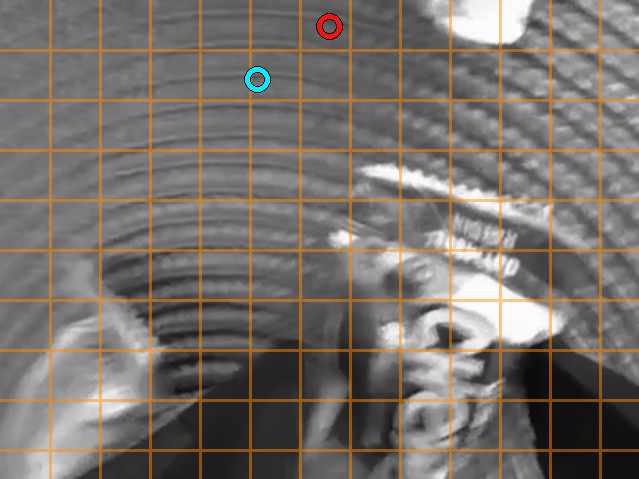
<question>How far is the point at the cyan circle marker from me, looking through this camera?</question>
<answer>11.0 cm</answer>
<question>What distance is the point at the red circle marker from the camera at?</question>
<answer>10.6 cm</answer>
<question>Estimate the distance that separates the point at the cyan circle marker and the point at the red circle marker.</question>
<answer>1.6 cm</answer>
